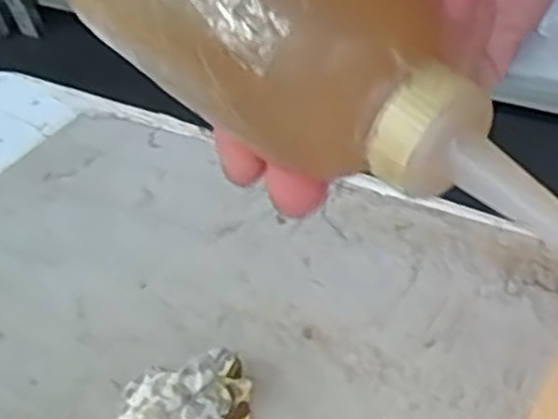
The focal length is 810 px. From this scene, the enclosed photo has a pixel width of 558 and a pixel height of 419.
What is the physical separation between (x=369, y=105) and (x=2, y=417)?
322 millimetres

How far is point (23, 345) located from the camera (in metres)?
0.467

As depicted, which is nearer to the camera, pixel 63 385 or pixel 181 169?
pixel 63 385

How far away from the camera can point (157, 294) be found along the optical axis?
1.548 feet

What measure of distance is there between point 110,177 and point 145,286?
114 millimetres

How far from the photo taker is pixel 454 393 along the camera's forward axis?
383mm

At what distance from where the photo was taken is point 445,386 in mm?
386

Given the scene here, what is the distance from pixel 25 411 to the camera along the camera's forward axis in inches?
17.09

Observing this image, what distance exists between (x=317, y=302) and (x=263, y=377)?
52 millimetres

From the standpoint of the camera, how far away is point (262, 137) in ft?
0.635

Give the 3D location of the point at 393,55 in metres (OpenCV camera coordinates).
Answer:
(0.026, -0.034, 0.178)

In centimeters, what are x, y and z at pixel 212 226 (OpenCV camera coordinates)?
(-3.8, 1.0, 50.5)

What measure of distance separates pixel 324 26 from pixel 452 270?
0.924 feet

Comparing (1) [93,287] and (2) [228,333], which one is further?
(1) [93,287]

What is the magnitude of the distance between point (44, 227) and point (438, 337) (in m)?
0.261

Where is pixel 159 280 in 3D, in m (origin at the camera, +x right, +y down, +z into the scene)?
(-0.065, 0.039, 0.480)

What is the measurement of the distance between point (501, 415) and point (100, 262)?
25.1 centimetres

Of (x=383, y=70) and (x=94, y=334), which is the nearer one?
(x=383, y=70)

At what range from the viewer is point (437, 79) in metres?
0.175

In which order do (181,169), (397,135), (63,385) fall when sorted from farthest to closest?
(181,169)
(63,385)
(397,135)

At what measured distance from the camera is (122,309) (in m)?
0.468

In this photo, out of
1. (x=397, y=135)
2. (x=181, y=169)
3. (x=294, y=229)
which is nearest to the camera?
(x=397, y=135)

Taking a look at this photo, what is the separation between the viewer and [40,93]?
0.658 meters
